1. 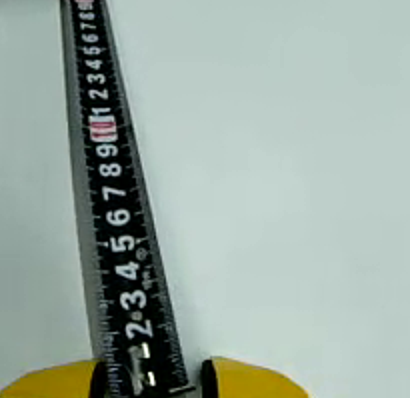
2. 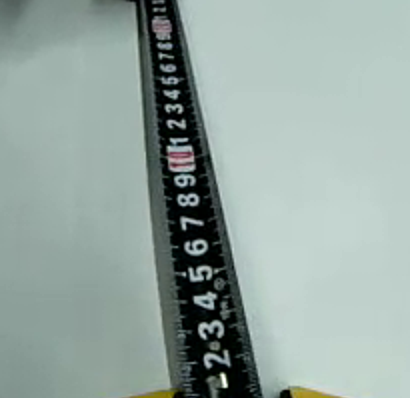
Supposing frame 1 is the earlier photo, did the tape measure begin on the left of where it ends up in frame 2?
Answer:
yes
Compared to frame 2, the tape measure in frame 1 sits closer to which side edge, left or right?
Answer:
left
